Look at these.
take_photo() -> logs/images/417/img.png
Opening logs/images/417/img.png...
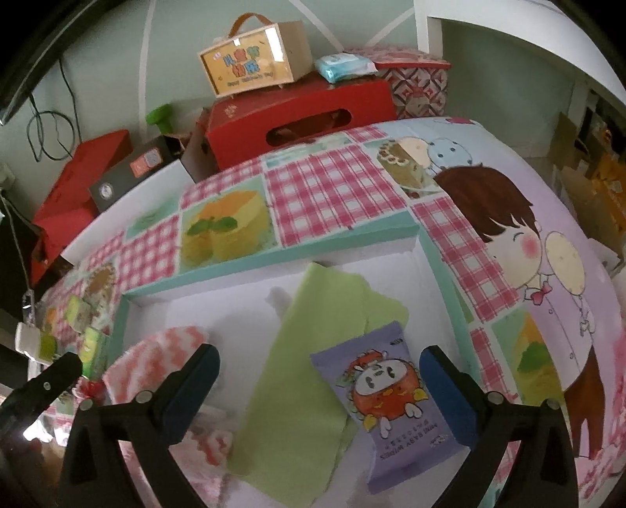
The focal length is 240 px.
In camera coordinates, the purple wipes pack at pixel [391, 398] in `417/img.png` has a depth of 4.6 inches.
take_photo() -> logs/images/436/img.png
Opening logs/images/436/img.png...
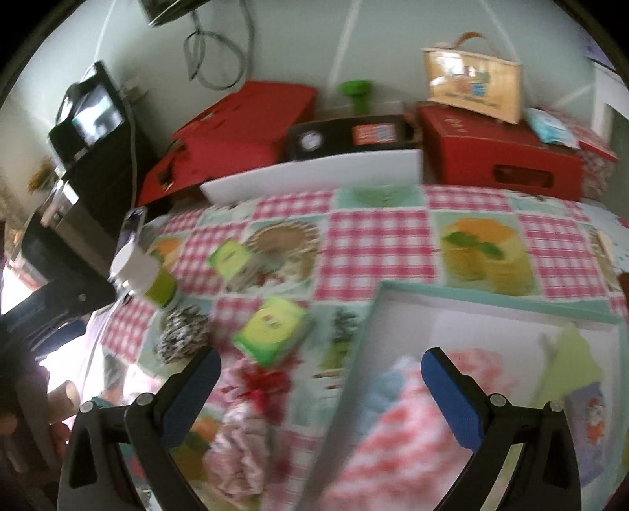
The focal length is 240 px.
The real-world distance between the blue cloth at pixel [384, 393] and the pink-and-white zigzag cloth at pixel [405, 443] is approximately 1.6 inches.
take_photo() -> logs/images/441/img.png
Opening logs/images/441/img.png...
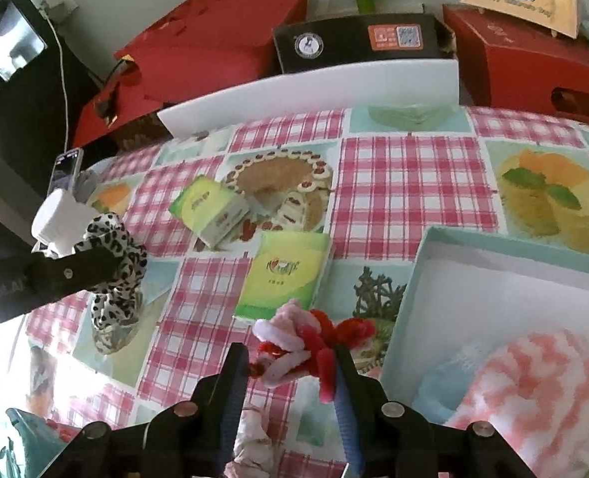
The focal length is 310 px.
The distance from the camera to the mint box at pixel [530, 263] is 5.6 inches.
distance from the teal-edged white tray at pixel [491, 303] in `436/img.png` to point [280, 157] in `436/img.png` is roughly 14.3 inches
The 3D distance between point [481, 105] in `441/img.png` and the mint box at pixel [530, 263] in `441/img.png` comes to 11.2 inches.
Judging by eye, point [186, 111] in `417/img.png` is 17.5 inches from the camera.
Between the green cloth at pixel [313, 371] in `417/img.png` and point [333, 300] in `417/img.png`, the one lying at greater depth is point [333, 300] in `417/img.png`.
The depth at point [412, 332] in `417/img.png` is 6.0 inches.
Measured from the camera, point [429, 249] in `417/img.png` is 6.2 inches away.
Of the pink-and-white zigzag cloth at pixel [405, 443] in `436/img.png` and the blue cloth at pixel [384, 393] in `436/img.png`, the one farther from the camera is the blue cloth.
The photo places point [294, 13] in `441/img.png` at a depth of 14.2 inches.
